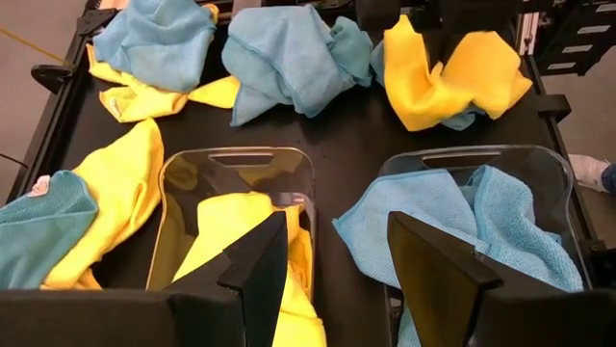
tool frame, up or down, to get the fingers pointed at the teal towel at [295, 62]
up

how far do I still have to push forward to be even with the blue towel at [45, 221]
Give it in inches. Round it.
10 in

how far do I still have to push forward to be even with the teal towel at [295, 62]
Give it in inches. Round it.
13 in

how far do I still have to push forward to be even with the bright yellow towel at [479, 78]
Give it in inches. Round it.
11 in

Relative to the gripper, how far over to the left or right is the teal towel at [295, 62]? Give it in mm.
left 30 mm

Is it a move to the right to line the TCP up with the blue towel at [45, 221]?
no

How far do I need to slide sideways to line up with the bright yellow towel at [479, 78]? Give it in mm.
right 191 mm

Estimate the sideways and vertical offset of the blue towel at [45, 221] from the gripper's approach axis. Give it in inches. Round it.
left 14 in, then down 5 in

